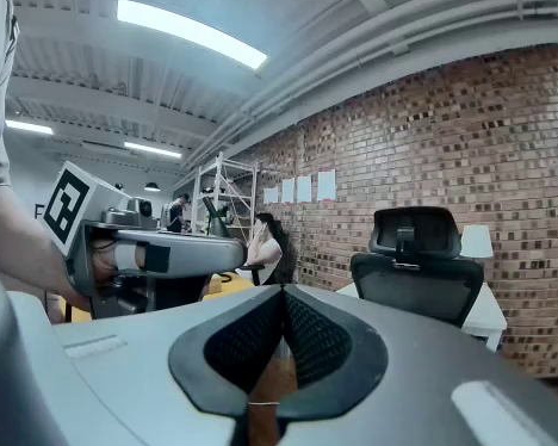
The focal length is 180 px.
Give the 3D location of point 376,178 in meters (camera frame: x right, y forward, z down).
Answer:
(0.776, 1.295, -0.342)

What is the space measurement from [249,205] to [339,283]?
1659 mm

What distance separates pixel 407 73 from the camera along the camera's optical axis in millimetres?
976

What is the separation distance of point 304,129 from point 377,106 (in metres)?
0.862

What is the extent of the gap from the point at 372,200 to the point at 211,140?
2907mm

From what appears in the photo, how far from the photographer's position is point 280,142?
221.2 centimetres

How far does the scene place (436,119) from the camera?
891 millimetres

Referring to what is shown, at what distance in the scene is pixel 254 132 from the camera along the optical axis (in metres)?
2.699

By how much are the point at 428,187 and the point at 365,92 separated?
40.91 inches

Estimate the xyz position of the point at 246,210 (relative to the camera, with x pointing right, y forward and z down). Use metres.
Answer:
(-0.489, 2.653, -0.182)

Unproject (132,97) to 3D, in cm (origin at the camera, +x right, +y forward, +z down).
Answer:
(-242.2, 202.1, -196.6)

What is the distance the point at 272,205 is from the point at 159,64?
2.369 metres

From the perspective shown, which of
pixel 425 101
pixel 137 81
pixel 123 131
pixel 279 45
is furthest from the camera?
pixel 123 131

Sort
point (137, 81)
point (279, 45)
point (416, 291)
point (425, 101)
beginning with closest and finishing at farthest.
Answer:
1. point (416, 291)
2. point (425, 101)
3. point (279, 45)
4. point (137, 81)

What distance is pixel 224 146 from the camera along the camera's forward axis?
3.418 meters

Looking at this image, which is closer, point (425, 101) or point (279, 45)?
point (425, 101)

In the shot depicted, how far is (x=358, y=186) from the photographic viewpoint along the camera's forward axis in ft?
4.656

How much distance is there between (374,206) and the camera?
131.1 centimetres

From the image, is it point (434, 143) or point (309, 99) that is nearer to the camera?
point (434, 143)

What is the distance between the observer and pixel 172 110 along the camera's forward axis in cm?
249.9

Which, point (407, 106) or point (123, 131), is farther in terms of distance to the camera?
point (123, 131)

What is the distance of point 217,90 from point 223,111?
1.871 ft

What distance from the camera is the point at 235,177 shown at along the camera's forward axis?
2943 millimetres
